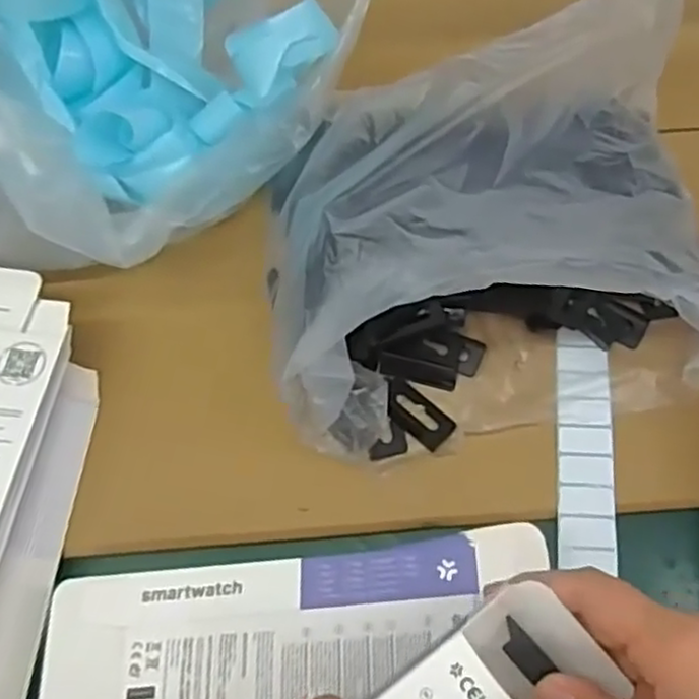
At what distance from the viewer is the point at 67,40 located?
43.0 centimetres

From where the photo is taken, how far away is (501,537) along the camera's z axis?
1.155 ft

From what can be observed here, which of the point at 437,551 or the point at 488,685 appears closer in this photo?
the point at 488,685

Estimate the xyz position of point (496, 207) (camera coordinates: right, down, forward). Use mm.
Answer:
(78, -74, 351)

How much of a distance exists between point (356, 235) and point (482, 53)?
0.134 m

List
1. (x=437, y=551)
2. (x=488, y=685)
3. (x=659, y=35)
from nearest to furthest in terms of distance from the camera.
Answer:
(x=488, y=685)
(x=437, y=551)
(x=659, y=35)

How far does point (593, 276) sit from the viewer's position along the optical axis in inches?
12.15

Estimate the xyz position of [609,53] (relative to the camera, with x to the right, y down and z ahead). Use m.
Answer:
(0.153, -0.175, 0.379)

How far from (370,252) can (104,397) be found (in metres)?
0.214

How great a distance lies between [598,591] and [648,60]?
32.8 cm

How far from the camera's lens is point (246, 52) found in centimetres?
39.3

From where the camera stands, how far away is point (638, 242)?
332 millimetres

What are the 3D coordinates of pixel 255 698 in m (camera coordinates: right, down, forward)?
(-0.040, 0.162, 0.350)

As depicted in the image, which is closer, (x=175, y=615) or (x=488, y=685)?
(x=488, y=685)

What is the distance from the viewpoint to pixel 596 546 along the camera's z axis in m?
0.371

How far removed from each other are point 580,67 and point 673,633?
0.969ft

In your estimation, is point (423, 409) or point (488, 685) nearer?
point (488, 685)

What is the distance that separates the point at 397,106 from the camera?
1.239 feet

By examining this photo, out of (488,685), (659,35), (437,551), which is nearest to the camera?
(488,685)

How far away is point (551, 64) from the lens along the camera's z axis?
354mm

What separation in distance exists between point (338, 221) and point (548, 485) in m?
0.189

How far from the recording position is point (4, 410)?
41.3 centimetres

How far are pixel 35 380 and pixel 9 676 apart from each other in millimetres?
147
